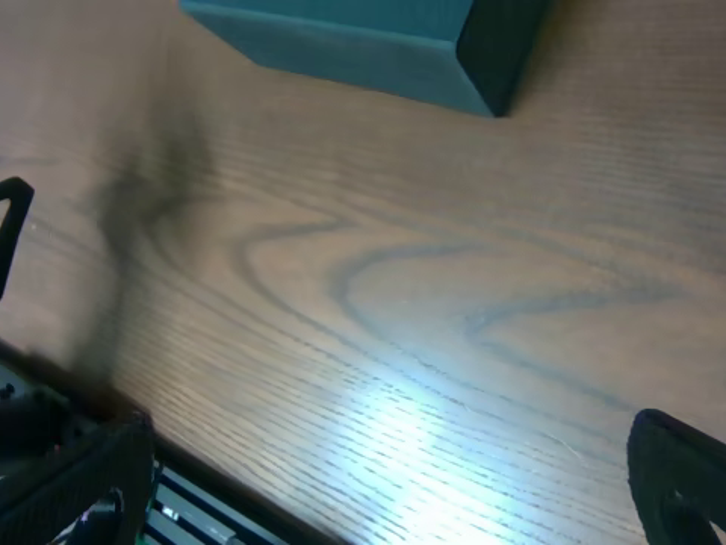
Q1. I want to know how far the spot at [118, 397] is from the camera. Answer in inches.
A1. 16.9 inches

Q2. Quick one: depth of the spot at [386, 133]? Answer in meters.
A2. 0.327 meters

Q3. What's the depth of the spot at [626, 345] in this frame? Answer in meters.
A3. 0.244 meters

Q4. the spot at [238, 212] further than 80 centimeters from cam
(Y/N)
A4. N

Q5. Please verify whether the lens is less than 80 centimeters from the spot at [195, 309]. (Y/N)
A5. Y

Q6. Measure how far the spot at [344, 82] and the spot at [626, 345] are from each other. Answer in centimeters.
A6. 24.9 centimeters

